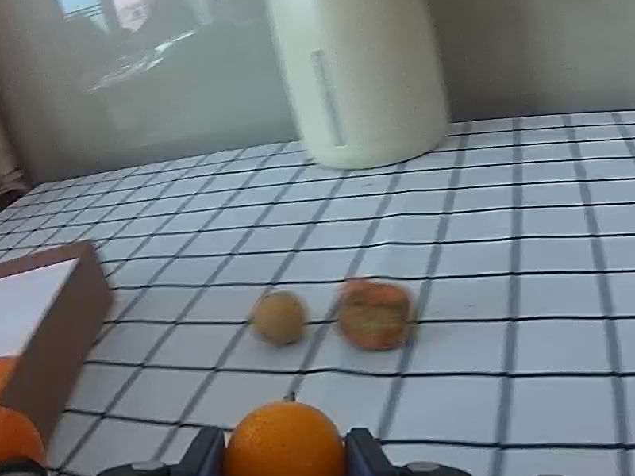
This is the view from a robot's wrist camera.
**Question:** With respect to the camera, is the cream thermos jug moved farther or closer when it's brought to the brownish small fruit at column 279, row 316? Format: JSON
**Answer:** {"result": "closer"}

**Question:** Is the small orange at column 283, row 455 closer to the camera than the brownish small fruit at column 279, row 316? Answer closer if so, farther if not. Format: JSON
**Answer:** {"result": "closer"}

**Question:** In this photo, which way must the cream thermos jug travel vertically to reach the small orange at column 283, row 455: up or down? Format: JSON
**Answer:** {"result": "down"}

